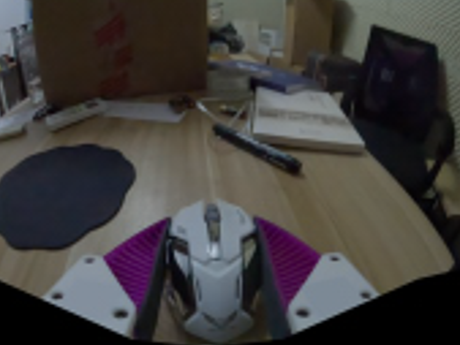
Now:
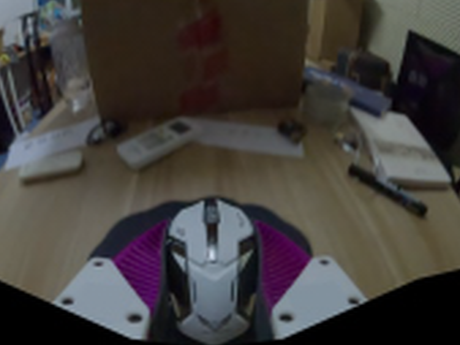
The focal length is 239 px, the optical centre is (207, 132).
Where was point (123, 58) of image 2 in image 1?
[59, 56]
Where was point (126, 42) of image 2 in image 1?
[60, 43]
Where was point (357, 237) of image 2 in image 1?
[187, 178]
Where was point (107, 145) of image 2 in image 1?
[43, 118]
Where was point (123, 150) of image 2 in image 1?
[48, 119]
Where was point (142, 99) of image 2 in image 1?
[73, 86]
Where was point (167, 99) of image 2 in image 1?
[90, 86]
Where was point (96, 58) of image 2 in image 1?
[42, 57]
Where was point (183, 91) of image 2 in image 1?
[102, 79]
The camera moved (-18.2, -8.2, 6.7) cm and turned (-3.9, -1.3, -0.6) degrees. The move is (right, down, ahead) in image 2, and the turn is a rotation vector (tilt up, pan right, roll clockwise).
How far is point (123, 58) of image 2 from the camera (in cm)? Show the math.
Match in image 1: (59, 56)
Lens distortion: too large to triangulate
Depth ≈ 36.9 cm
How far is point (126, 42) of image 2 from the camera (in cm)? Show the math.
Match in image 1: (60, 43)
Lens distortion: too large to triangulate
Depth ≈ 35.5 cm
